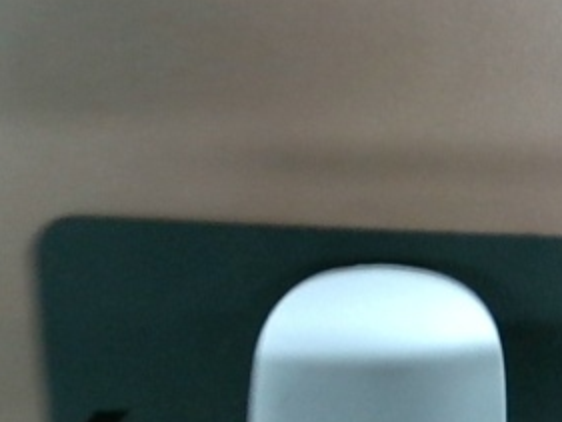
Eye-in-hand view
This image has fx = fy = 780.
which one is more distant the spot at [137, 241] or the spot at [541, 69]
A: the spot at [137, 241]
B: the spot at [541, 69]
A
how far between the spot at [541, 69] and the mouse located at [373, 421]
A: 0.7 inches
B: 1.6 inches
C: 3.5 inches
C
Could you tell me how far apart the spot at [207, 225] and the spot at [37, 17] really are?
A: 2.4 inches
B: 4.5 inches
A
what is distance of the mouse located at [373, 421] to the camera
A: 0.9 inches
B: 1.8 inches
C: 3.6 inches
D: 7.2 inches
D
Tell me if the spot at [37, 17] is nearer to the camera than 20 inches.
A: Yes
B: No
A
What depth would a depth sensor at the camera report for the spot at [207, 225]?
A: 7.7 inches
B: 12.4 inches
A
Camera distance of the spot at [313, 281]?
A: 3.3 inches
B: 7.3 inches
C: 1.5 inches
B
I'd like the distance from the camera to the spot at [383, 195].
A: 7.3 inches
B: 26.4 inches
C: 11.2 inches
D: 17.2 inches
A
